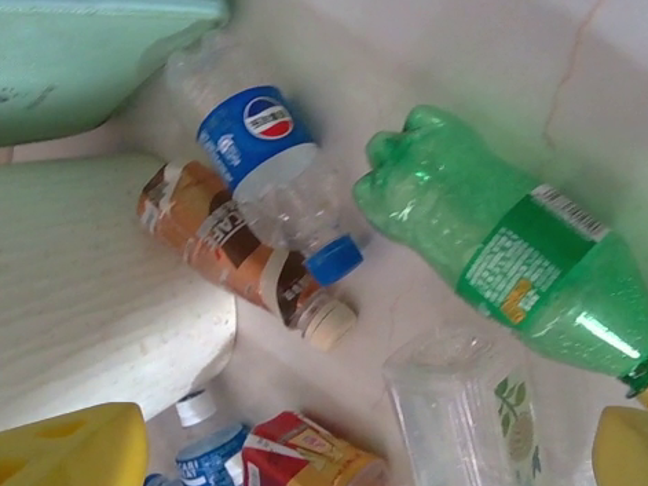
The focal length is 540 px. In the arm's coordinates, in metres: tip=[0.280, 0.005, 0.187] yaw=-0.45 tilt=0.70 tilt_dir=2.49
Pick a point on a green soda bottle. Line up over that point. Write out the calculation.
Green soda bottle: pixel (517, 249)
Where the gripper would land: (623, 225)
Offset right in the picture ~ -0.026 m
Offset up in the picture ~ -0.007 m
Picture right, in the arm's axes = (cos(yaw), sin(yaw)) = (cos(-0.45), sin(-0.45)) = (0.900, -0.435)
Picture up, in the arm's axes = (-sin(yaw), cos(yaw)) = (0.435, 0.900)
Move = offset right * picture right + offset up * picture up = -0.026 * (0.900, -0.435) + (-0.007) * (0.435, 0.900) = (-0.026, 0.005) m
Goal = tip + move = (0.280, 0.005) + (-0.026, 0.005) = (0.254, 0.010) m
Length of the move = sqrt((-0.026)**2 + 0.005**2) = 0.026 m
Already lined up (within 0.02 m)? 0.026 >= 0.02, so no
